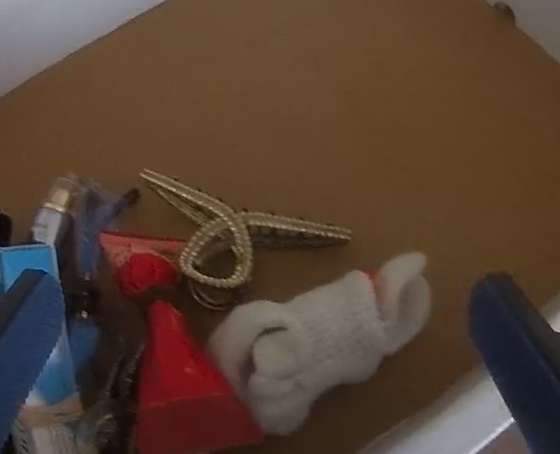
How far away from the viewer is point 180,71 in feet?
1.01

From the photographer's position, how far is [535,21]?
0.914 ft

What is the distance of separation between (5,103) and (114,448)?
23.6cm

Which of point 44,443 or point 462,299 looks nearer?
point 44,443

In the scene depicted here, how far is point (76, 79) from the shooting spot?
0.31 metres

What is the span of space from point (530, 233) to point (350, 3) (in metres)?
0.18

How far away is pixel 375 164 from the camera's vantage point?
27.5cm

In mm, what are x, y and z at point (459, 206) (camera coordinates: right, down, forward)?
(93, -8, 263)

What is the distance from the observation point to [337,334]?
0.687 feet

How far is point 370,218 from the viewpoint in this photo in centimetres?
26.5

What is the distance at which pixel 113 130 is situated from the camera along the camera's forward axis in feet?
0.97

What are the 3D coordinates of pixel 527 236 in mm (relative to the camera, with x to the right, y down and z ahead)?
(129, 9, 254)

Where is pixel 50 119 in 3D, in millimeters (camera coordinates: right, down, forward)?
(-144, -64, 302)

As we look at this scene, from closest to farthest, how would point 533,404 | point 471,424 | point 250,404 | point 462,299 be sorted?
point 533,404 → point 471,424 → point 250,404 → point 462,299

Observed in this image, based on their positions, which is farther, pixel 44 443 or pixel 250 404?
pixel 250 404

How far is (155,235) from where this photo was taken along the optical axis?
0.27 meters

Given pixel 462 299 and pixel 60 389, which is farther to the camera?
pixel 462 299

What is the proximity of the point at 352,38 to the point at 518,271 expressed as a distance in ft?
0.56

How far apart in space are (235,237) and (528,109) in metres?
0.18

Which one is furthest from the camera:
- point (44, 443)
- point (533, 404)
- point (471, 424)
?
point (44, 443)

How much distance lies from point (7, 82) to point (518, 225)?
12.60 inches

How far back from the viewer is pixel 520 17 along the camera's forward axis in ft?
0.94

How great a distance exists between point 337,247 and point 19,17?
225 mm
